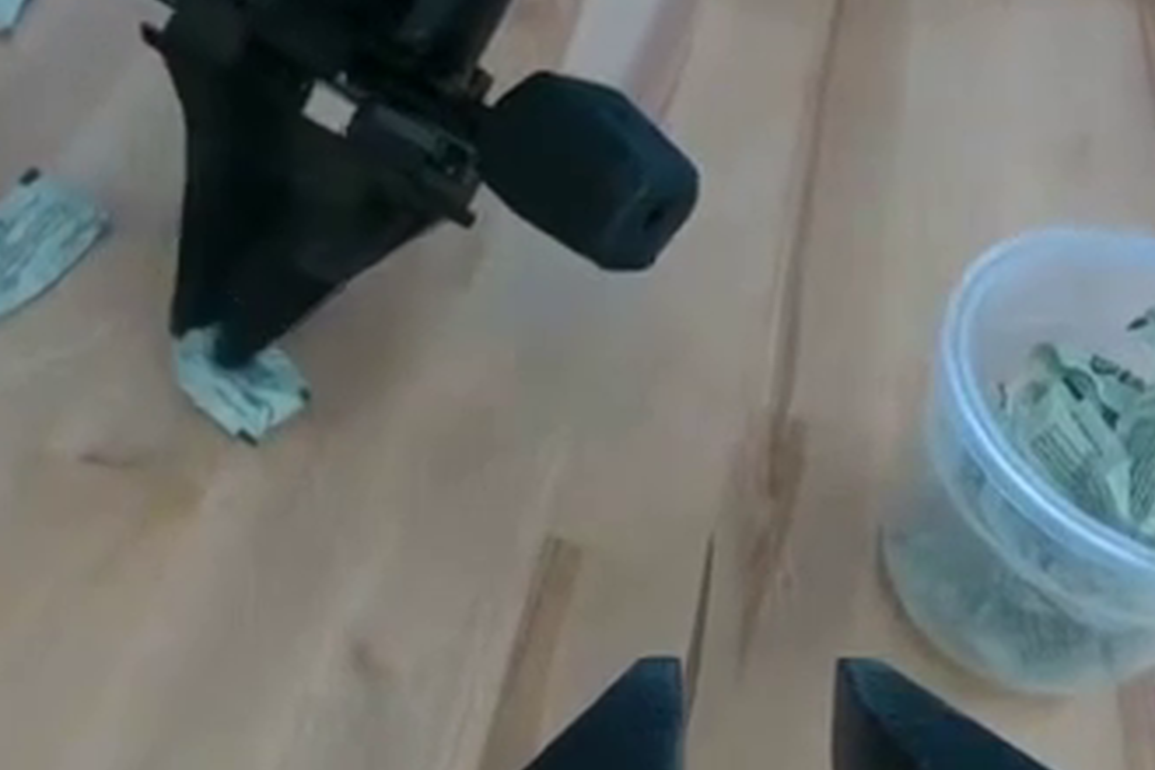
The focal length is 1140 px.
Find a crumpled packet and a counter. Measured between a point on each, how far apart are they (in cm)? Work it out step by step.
Crumpled packet: at (253, 397), depth ≈ 30.5 cm
Counter: at (617, 428), depth ≈ 32.9 cm
Offset in the image plane ≈ 9.7 cm
Depth offset = 32.9 - 30.5 = 2.4 cm
Straight-line distance = √(offset in the image plane² + depth offset²) = √(9.7² + 2.4²) = 10.0 cm
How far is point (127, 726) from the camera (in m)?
0.254
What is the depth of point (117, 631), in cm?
26.6
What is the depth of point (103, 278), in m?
0.323
